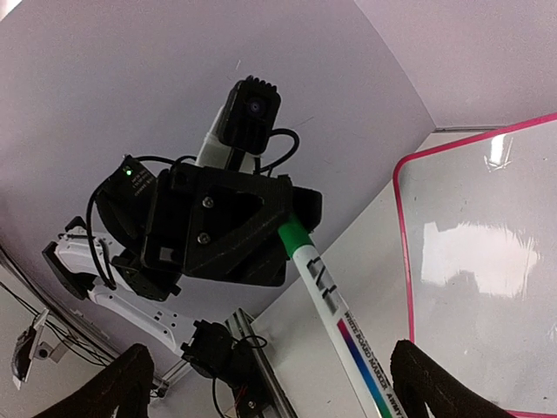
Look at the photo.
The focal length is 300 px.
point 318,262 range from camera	109mm
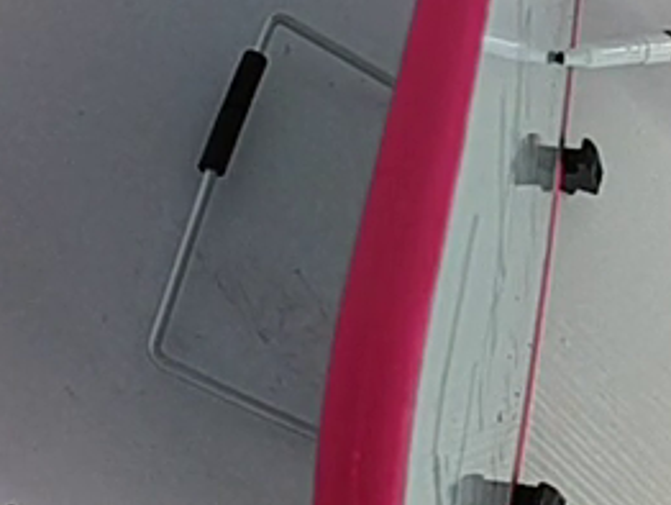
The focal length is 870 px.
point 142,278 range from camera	308mm
